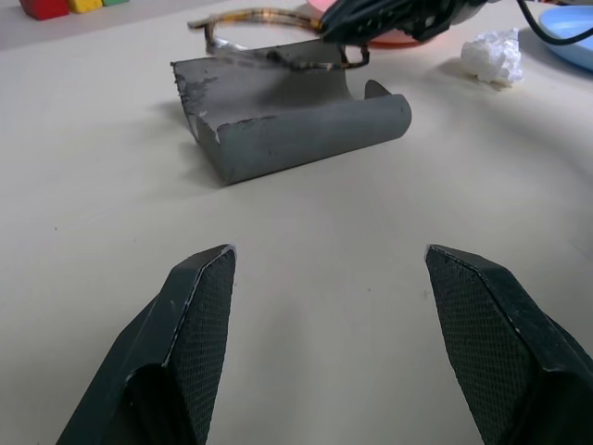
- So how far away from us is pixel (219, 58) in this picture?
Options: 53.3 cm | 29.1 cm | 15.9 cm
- 29.1 cm
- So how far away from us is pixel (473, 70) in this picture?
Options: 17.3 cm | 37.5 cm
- 37.5 cm
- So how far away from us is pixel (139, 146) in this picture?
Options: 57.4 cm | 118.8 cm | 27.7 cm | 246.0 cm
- 27.7 cm
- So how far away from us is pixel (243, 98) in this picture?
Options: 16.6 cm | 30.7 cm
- 30.7 cm
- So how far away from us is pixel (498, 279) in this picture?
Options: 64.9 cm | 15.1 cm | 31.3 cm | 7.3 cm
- 7.3 cm
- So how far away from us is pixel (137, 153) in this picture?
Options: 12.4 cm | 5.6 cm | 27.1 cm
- 27.1 cm
